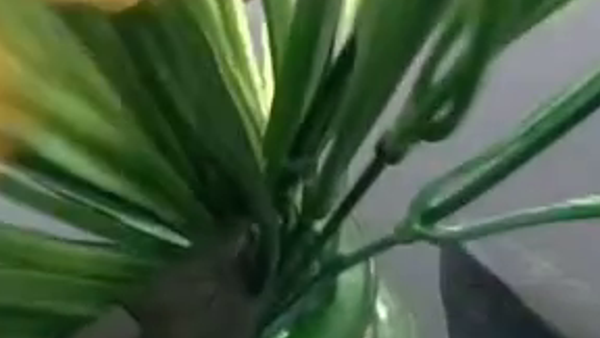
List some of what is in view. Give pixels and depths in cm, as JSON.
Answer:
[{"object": "green stems", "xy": [309, 113], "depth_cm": 11.4}]

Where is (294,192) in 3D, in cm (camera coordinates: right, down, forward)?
(-0.1, 0.4, 12.2)

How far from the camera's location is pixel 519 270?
0.088m

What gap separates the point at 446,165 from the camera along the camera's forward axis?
27.3cm

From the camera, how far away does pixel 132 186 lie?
0.378 feet

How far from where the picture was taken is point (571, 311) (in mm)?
76

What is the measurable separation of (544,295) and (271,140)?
2.11 inches

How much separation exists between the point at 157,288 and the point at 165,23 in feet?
0.141

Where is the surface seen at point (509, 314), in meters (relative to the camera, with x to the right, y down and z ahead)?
(0.024, 0.017, 0.080)

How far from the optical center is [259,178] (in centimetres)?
11.9

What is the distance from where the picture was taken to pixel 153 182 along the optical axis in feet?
0.378

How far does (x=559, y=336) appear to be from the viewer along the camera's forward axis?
70mm

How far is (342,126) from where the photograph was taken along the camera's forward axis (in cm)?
11.4
